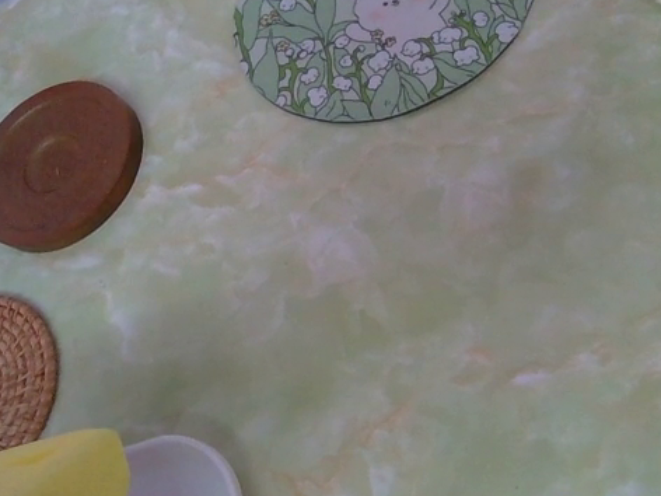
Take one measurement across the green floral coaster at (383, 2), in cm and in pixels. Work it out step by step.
Actual size: about 17.8 cm
Edges: (235, 10), (528, 10)
Apparent size = 528 - 235 = 293 px
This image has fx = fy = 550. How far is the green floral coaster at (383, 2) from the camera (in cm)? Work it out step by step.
Depth = focal length * actual size / apparent size = 550 * 17.8 / 293 = 33.4 cm
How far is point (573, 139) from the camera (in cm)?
25.9
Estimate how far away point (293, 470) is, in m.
0.235
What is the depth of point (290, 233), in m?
0.276
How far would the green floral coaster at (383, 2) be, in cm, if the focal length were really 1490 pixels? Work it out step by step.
Depth = focal length * actual size / apparent size = 1490 * 17.8 / 293 = 90.5 cm
